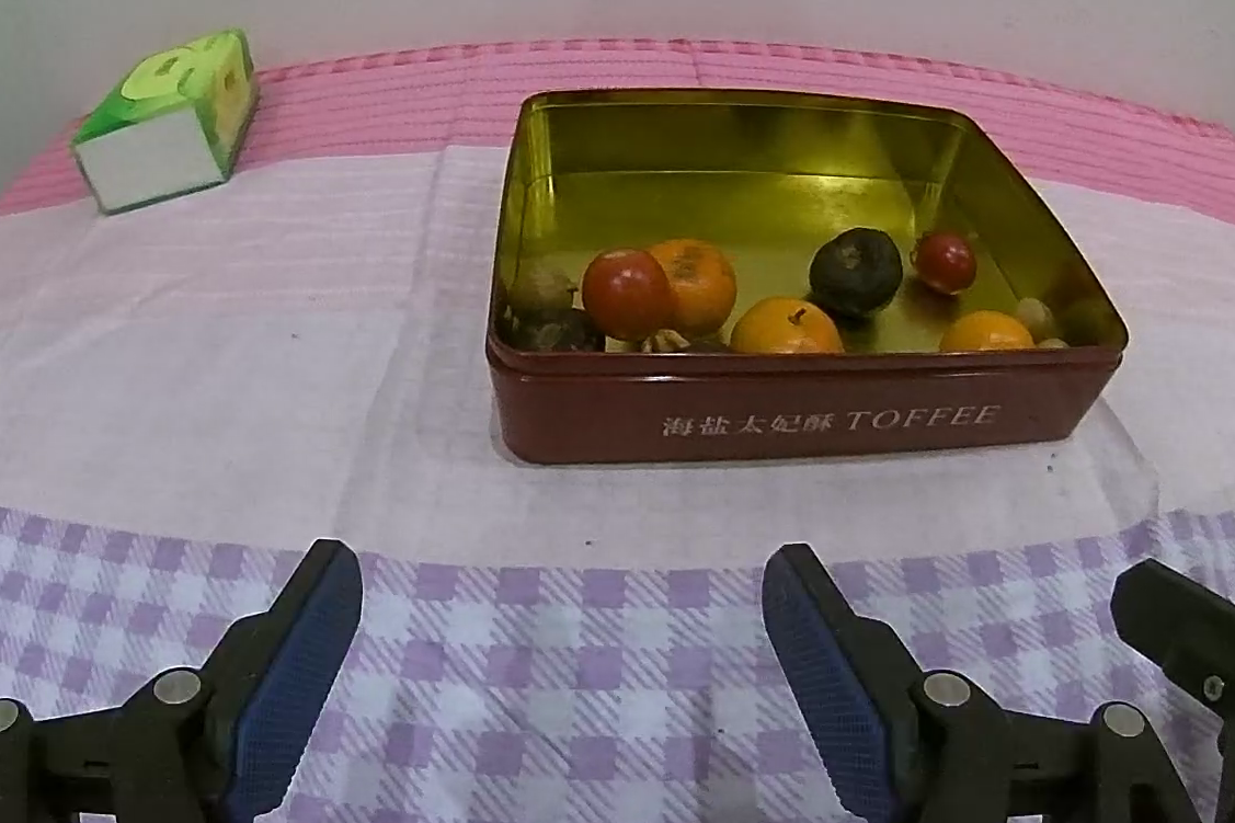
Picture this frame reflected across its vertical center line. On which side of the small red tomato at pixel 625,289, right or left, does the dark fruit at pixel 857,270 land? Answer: Left.
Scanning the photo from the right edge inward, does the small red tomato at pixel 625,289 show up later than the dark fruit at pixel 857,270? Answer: Yes.
